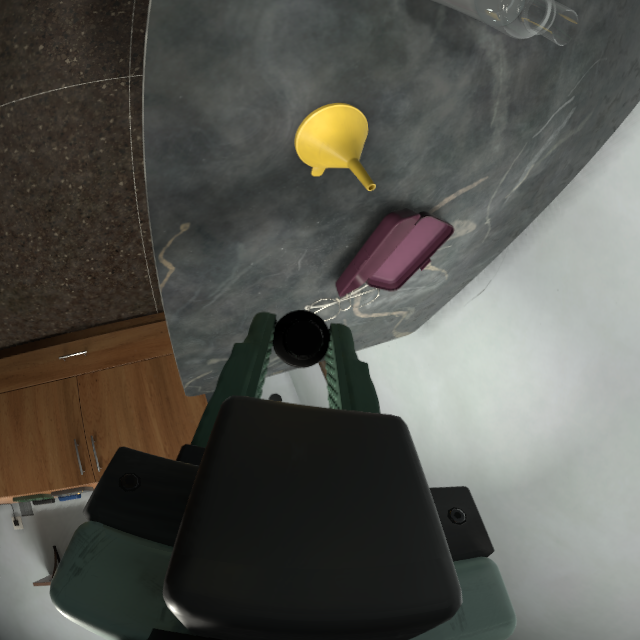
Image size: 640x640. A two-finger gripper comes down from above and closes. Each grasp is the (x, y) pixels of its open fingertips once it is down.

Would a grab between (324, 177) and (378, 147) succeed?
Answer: Yes

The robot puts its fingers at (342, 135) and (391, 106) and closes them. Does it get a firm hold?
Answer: No

